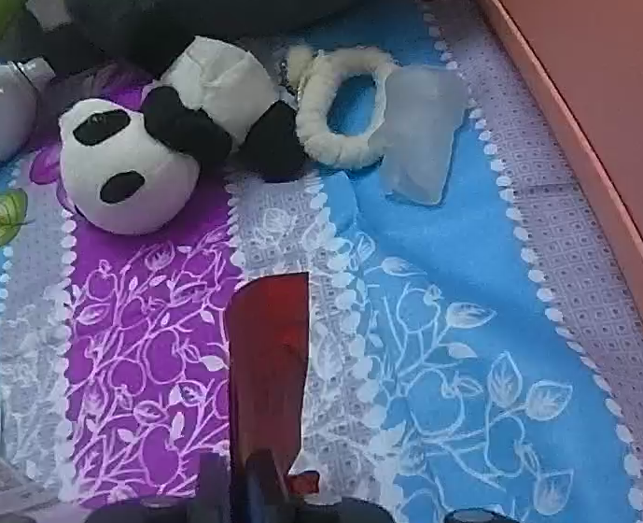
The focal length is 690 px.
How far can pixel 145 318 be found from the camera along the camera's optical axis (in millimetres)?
269

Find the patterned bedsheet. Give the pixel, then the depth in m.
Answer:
[456, 326], 0.207 m

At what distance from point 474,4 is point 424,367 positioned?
21.8 centimetres

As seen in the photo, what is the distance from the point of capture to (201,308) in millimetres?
263

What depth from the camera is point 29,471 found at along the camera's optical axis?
245 millimetres

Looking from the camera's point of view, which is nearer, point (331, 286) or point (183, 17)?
point (331, 286)

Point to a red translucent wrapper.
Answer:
(272, 364)

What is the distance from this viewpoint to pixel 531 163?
0.27 m

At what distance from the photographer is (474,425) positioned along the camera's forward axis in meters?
0.20

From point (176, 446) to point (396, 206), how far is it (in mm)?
124

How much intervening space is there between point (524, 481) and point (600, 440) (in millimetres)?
24

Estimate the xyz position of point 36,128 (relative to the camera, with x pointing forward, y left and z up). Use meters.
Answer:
(0.385, 0.168, 0.082)

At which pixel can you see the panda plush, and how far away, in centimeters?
(133,164), 27.0 centimeters

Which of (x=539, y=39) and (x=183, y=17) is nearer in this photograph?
(x=539, y=39)

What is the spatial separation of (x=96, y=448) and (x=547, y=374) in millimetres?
162

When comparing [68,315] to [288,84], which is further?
[288,84]

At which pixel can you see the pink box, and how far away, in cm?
[634, 148], 18.2 cm

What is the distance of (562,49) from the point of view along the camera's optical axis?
222mm

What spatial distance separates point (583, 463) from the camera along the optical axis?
0.17 m

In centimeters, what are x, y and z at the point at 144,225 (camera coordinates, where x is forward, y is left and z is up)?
(28.9, 7.5, 1.6)

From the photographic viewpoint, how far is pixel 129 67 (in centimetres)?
38.7
